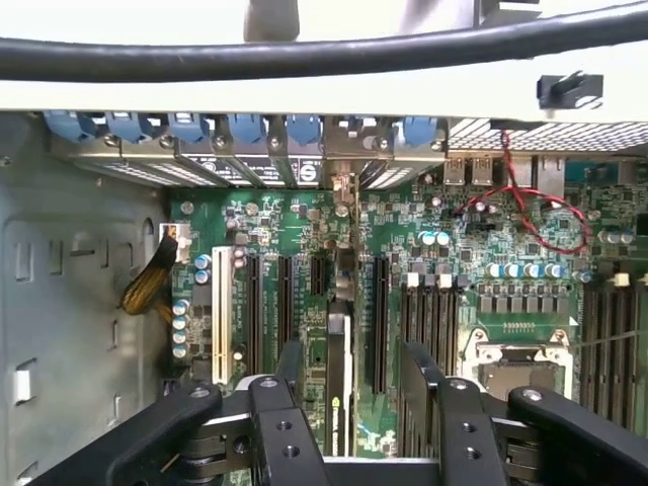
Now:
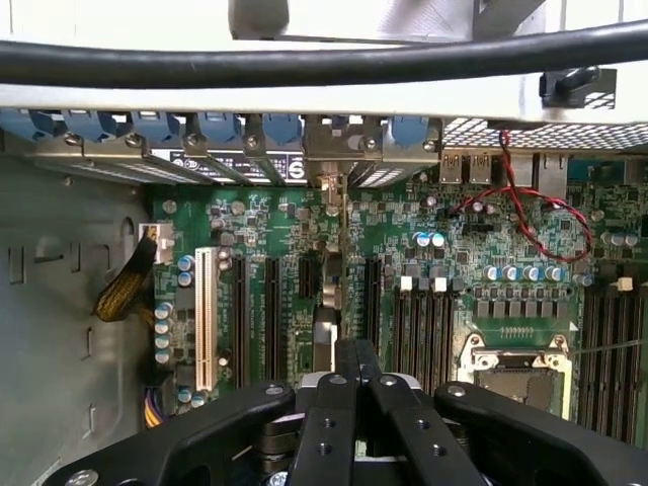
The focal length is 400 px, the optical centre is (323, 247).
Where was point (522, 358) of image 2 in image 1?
[525, 352]
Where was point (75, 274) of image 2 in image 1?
[103, 270]
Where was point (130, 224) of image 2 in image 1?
[150, 224]
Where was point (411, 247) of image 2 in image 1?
[417, 246]
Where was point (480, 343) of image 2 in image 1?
[484, 338]
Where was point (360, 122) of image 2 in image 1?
[374, 124]
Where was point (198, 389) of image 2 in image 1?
[214, 382]
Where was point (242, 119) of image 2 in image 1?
[266, 121]
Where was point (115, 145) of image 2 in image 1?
[150, 146]
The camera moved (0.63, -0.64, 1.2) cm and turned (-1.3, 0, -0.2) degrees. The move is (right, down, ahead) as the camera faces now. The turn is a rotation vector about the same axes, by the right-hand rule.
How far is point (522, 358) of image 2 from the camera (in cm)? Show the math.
Same point in image 1: (525, 352)
Lens distortion: small
With the camera's turn undone = (525, 352) rotated by (1.3, 0, 0.2) degrees = (524, 343)
Disparity in y = 343 - 358 = -15 px
Pixels from centre = 343 - 247 = 96 px
Depth = (focal length * move down - pixels from centre * move ahead) / disparity = (400 * (-0.64) - 96 * 1.2) / (-15) = (-256 - 115.2) / (-15) = -371.2 / (-15) = 24.7 cm
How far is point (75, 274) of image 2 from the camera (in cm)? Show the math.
Same point in image 1: (103, 270)
Lens distortion: small
With the camera's turn undone = (103, 270) rotated by (1.3, 0, 0.2) degrees = (103, 260)
Disparity in x = 103 - 75 = 28 px
Pixels from centre = 103 - 323 = -220 px
Depth = (focal length * move right - pixels from centre * move ahead) / disparity = (400 * 0.63 - (-220) * 1.2) / 28 = (252 - (-264)) / 28 = 516 / 28 = 18.4 cm
